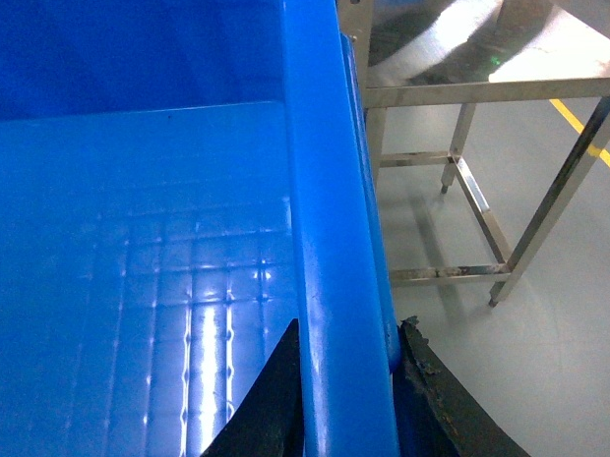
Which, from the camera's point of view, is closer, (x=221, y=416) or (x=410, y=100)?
(x=221, y=416)

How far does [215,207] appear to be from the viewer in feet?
0.846

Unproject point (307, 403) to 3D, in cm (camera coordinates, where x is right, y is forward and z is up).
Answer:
(0.0, 7.0, -3.2)

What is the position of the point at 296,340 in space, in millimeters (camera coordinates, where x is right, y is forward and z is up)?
(-2, 75, -22)

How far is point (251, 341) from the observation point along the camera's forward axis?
0.223m

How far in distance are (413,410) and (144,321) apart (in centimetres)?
19.6

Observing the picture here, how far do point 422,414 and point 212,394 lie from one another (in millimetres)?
169

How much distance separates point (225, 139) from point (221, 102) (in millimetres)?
34

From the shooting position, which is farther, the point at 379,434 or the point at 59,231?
the point at 59,231

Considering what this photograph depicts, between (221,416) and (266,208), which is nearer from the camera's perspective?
(221,416)

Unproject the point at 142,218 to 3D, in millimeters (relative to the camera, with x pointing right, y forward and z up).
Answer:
(-106, 256, 6)

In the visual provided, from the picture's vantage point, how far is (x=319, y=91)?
0.093 meters

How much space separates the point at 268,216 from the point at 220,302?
61mm

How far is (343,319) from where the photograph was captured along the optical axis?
0.073m

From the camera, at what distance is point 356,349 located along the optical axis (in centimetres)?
7.2

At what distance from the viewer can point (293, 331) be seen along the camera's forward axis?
0.252 ft

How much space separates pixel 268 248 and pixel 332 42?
159 millimetres

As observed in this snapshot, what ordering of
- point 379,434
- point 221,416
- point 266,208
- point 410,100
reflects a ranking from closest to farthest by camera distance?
point 379,434
point 221,416
point 266,208
point 410,100

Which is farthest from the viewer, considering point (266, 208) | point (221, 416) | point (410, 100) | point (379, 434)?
point (410, 100)

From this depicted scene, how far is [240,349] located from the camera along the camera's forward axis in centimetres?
22.1

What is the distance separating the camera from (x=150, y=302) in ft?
0.768

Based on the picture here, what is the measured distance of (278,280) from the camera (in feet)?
0.766

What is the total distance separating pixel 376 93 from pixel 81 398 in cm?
62.0
